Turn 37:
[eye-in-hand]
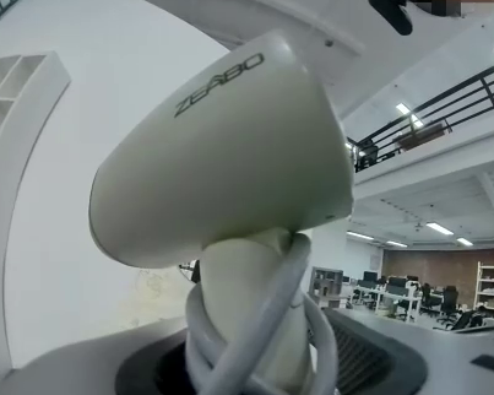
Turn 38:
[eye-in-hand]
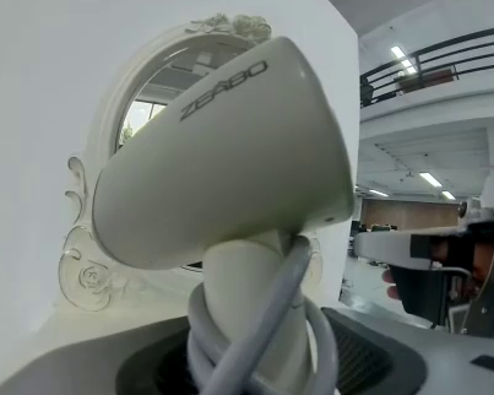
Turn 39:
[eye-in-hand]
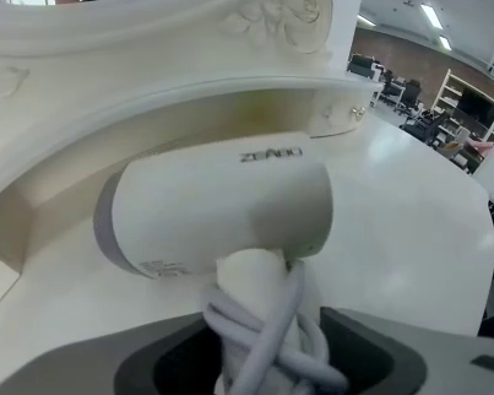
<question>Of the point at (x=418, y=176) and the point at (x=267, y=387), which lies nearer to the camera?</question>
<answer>The point at (x=267, y=387).</answer>
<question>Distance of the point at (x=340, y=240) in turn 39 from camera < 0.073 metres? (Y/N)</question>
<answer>N.</answer>
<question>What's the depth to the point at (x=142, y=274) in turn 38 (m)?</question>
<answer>0.33 metres.</answer>
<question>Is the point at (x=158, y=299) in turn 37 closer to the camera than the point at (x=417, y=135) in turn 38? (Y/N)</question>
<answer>Y.</answer>
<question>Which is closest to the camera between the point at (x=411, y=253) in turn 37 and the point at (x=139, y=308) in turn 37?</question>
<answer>The point at (x=139, y=308) in turn 37.</answer>
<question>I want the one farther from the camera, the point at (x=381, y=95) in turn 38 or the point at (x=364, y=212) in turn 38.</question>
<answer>The point at (x=364, y=212) in turn 38.</answer>
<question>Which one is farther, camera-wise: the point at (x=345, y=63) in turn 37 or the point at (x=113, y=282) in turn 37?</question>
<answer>The point at (x=345, y=63) in turn 37.</answer>
